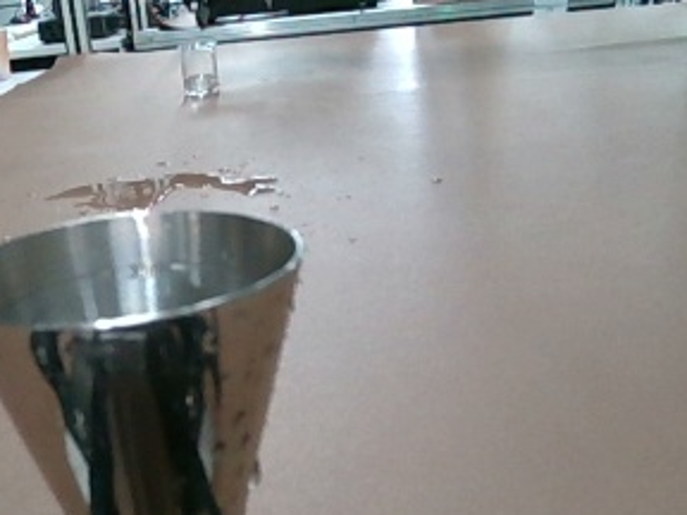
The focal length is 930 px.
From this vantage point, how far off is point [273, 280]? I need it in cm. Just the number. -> 11.2
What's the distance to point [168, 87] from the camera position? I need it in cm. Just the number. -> 123.2
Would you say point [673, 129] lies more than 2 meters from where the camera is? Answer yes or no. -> No
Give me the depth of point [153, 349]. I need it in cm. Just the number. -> 10.2
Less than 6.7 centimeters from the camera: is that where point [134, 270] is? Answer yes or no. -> No
